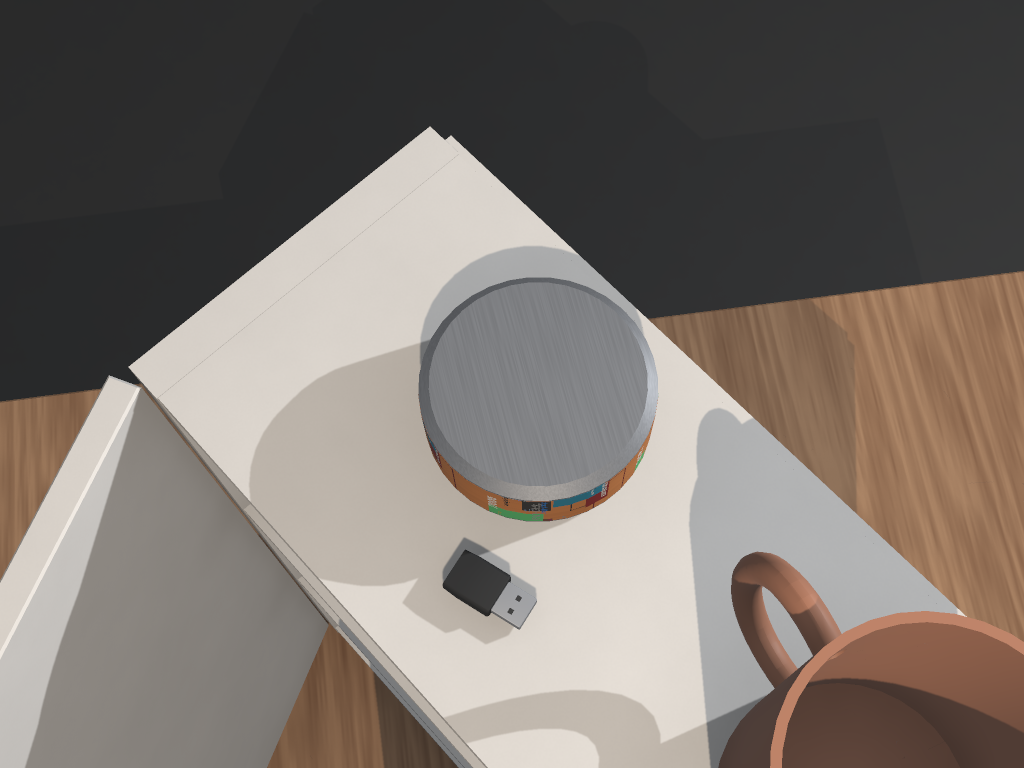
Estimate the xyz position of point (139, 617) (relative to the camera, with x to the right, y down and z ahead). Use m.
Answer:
(-0.165, 0.104, 0.579)

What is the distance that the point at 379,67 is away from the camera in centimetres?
202.7

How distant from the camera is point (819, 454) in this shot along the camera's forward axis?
3.248ft

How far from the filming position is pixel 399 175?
528 millimetres

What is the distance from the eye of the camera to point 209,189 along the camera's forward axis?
195.4 cm

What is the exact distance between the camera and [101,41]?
2.054 metres

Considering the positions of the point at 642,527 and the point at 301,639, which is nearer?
the point at 642,527

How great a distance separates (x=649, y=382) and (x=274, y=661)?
46.0cm

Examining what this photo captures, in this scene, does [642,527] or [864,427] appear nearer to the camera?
[642,527]

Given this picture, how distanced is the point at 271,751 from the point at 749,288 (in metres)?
1.165

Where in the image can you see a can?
(538, 398)

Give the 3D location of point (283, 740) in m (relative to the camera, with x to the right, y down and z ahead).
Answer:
(-0.161, 0.252, 0.921)

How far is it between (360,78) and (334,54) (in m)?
0.062

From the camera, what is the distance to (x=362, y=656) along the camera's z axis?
0.923 metres

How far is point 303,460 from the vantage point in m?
0.486

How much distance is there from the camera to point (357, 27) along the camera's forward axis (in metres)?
2.055

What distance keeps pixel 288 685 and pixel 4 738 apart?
41.1 centimetres

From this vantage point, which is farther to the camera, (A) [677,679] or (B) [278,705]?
(B) [278,705]
